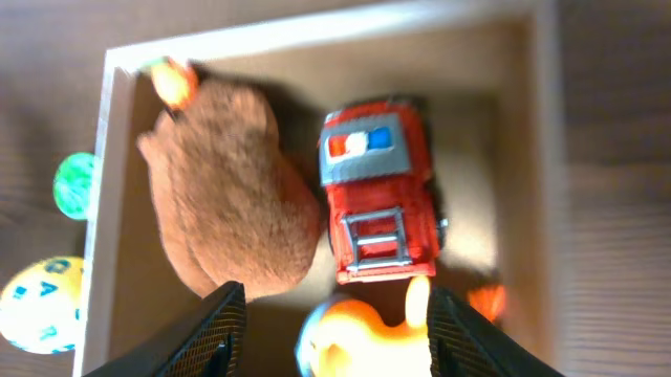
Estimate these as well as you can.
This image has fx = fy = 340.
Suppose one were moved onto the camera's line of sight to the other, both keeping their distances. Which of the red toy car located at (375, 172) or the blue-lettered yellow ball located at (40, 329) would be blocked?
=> The blue-lettered yellow ball
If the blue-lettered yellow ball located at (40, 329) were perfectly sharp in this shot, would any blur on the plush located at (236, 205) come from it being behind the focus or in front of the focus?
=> In front of the focus
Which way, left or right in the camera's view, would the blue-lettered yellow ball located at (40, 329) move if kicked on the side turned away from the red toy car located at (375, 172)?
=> Right
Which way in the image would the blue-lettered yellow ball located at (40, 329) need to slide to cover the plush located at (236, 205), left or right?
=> Right
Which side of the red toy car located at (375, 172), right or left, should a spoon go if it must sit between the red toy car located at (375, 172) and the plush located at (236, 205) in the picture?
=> Left
